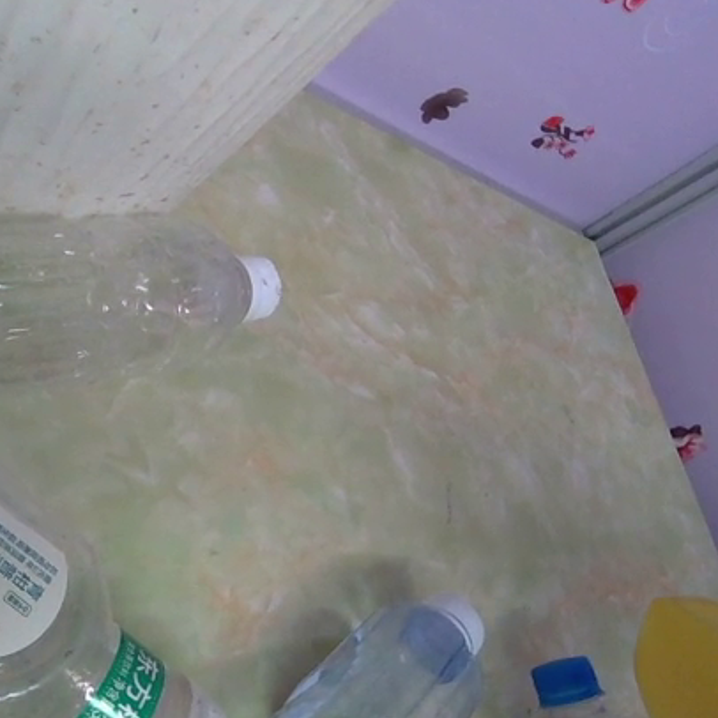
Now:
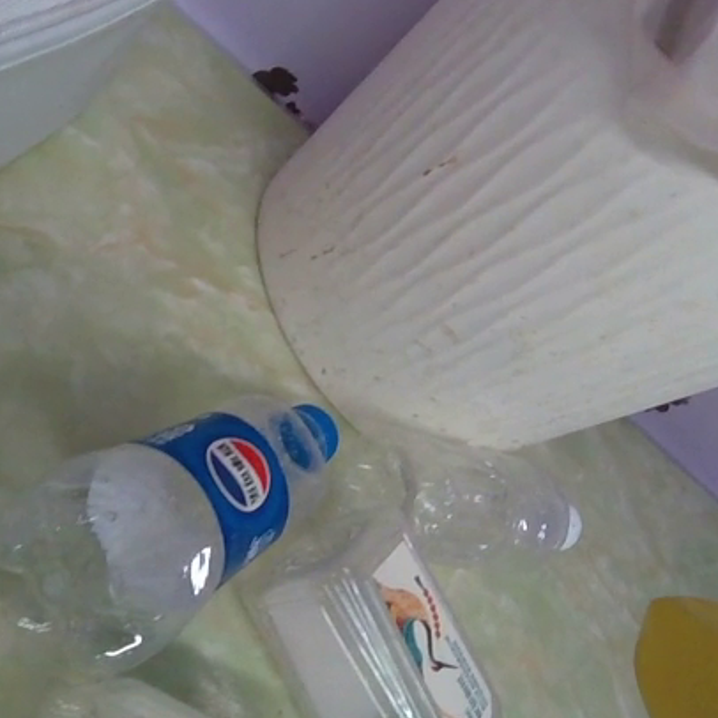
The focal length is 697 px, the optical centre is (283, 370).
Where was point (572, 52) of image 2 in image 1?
out of view
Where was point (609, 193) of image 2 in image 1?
out of view
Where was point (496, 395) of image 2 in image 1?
[23, 134]
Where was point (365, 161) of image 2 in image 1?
out of view
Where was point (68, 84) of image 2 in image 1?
out of view
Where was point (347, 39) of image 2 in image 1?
out of view
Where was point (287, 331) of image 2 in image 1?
out of view
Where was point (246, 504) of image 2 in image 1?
out of view
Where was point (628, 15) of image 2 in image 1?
out of view
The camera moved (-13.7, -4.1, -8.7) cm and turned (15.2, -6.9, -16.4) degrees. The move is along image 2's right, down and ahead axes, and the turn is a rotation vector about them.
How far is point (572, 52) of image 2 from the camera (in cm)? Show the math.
Same point in image 1: out of view, so can't triangulate
Estimated depth ≈ 23.9 cm
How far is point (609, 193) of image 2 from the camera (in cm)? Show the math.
Same point in image 1: out of view, so can't triangulate
Estimated depth ≈ 24.5 cm
